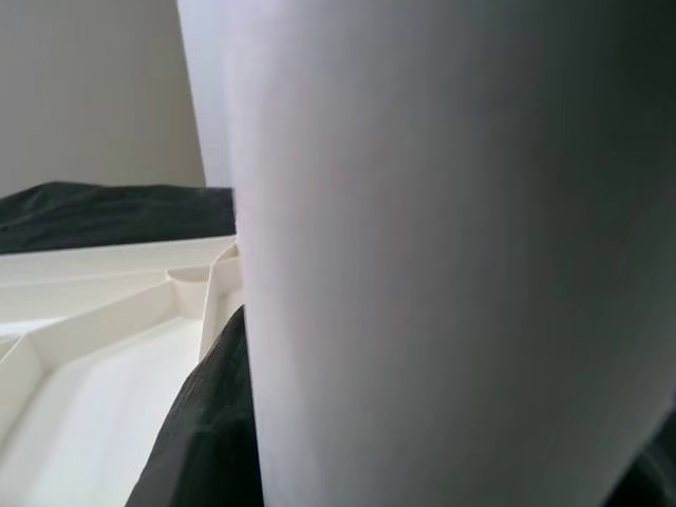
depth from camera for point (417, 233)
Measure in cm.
5.7
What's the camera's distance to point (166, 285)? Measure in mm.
367
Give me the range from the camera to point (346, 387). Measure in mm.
62
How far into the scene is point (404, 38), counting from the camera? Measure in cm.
5.4
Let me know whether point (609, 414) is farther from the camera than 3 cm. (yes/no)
yes
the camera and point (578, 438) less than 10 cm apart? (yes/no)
yes
